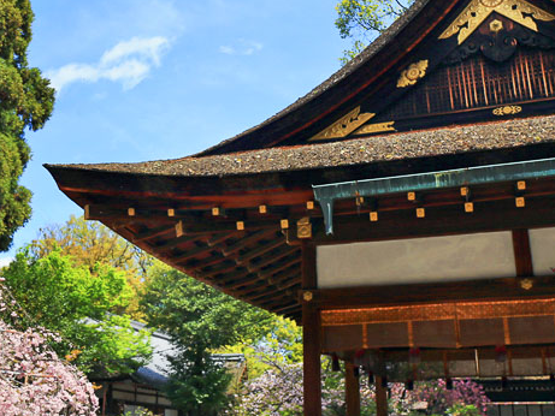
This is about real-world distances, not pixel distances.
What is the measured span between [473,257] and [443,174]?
1468 mm

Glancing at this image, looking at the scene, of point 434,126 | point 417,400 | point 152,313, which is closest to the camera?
point 434,126

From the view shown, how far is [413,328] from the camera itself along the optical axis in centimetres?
714

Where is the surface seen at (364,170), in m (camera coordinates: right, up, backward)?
(0.78, 0.35, -6.24)

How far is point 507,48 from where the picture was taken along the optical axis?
825cm

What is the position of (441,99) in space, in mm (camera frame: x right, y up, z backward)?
(1945, 1318, -8327)

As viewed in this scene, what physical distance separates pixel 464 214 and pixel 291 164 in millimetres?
1795

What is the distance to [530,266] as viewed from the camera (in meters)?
6.95

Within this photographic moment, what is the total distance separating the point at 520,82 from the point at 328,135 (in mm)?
2258

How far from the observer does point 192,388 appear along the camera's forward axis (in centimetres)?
2415

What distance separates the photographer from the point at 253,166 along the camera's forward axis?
22.1ft

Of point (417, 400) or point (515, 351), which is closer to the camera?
point (515, 351)

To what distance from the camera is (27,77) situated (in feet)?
74.8

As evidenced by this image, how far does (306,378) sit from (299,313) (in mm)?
5697

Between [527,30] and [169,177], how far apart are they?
4.74 m

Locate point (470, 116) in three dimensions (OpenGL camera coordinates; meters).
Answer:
(2.22, 1.08, -8.12)

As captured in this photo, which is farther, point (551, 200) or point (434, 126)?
point (434, 126)

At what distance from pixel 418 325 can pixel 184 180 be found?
285cm

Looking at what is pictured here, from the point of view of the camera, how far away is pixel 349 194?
6143 millimetres

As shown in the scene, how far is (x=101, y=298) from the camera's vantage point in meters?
20.5

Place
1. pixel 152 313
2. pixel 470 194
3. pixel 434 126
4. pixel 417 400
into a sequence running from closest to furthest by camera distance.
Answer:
1. pixel 470 194
2. pixel 434 126
3. pixel 417 400
4. pixel 152 313

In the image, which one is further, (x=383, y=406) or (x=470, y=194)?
(x=383, y=406)

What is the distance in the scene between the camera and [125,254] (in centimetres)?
4088
